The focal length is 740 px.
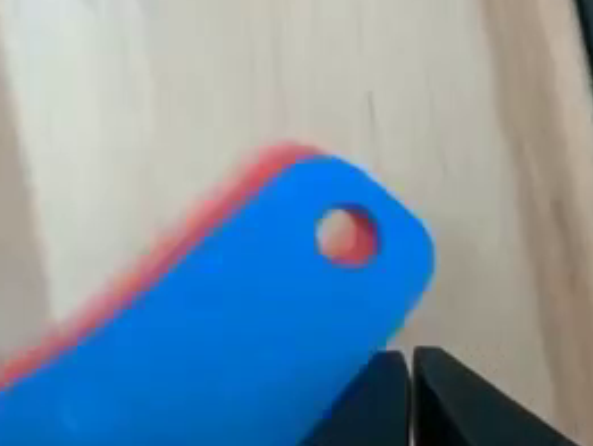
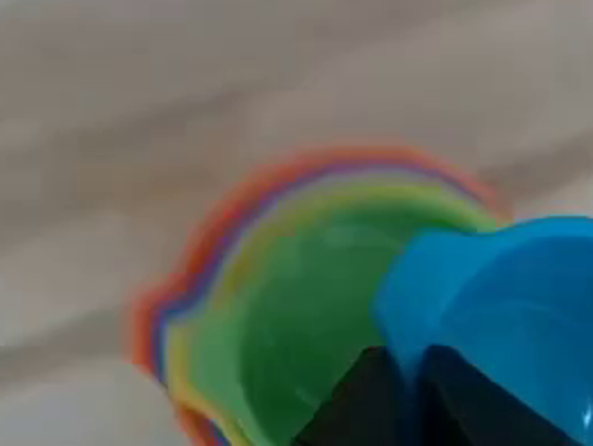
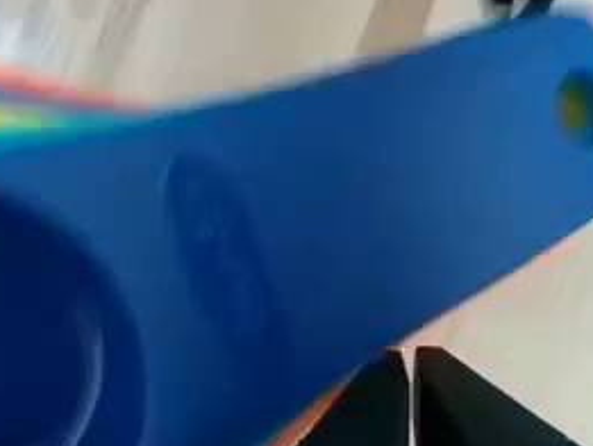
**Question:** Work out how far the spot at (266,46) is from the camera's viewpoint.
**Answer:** 16.6 cm.

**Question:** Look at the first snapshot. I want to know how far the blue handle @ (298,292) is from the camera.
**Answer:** 12.4 cm.

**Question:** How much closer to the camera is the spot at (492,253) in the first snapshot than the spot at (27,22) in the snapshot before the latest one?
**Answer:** 2.9 cm.

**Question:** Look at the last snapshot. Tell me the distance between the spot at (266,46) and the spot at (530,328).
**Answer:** 9.3 cm.

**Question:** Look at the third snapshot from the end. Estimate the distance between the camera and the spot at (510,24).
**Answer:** 18.3 cm.

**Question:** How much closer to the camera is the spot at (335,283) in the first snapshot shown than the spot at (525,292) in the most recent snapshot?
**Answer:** 5.2 cm.

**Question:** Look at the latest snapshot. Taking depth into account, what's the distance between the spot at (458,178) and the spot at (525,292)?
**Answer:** 7.3 cm.

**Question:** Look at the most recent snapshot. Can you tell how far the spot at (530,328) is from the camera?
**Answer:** 17.8 cm.

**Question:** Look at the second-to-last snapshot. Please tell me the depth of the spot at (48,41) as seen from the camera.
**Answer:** 20.7 cm.

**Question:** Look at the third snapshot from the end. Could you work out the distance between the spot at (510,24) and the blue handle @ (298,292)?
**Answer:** 10.1 cm.

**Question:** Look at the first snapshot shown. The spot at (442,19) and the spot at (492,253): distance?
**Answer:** 6.0 cm.

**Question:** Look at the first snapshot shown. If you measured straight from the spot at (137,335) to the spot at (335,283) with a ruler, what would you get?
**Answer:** 3.4 cm.

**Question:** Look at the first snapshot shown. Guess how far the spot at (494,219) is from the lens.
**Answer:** 17.7 cm.

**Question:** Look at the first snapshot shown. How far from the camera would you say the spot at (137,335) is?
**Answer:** 12.0 cm.

